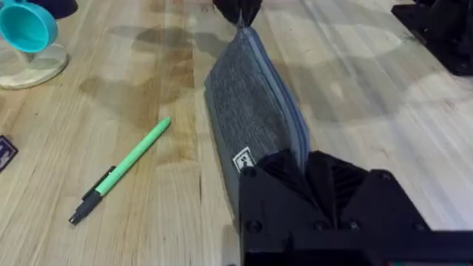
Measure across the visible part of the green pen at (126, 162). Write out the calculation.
Physical size ≈ 14.2 cm
Endpoints: (69, 220), (170, 120)
Size in the image = √((170 − 69)² + (220 − 120)²) = 142 px
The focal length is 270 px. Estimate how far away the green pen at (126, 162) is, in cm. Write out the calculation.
Depth = focal length × physical size / size in the image = 270 × 14.2 / 142 = 27.0 cm
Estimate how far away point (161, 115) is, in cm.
33.2
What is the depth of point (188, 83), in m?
0.370
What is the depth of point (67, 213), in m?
0.252
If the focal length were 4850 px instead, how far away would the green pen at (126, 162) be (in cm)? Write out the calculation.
Depth = focal length × physical size / size in the image = 4850 × 14.2 / 142 = 485.0 cm
